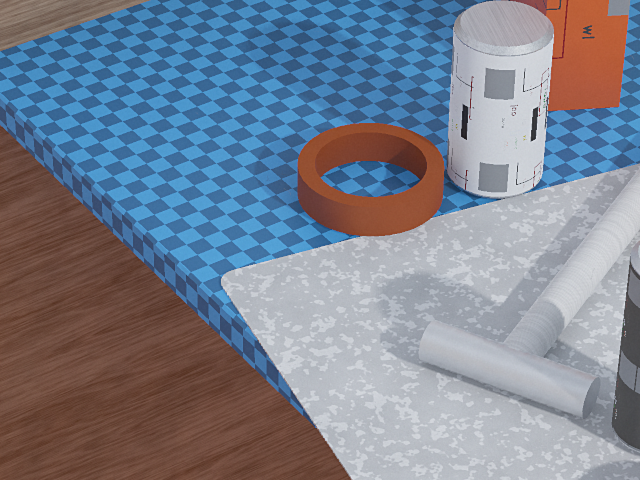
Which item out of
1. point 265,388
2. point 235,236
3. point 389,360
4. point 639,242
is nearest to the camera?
point 639,242

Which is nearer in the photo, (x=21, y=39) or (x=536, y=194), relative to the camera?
(x=536, y=194)

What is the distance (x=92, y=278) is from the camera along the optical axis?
6.403ft

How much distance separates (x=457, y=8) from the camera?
1832mm

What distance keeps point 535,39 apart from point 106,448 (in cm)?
67.2

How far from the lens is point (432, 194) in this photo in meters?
1.601

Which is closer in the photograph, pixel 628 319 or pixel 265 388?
pixel 628 319

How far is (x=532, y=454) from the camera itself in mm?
1425

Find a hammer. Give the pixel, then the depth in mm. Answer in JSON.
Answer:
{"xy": [543, 323], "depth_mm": 1485}

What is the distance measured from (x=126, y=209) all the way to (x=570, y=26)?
0.337m

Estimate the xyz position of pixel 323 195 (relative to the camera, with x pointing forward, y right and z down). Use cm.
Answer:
(159.1, 0.2, -3.0)

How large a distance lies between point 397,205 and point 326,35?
0.255 m

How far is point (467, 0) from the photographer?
6.041ft

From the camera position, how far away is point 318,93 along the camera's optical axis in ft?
5.694

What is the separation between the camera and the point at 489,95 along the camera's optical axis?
1.578 meters

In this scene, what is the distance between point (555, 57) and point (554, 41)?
0.53 inches

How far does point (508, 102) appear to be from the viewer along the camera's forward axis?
1.580 m

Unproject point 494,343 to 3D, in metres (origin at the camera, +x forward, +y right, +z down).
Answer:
(1.466, 0.107, 0.063)
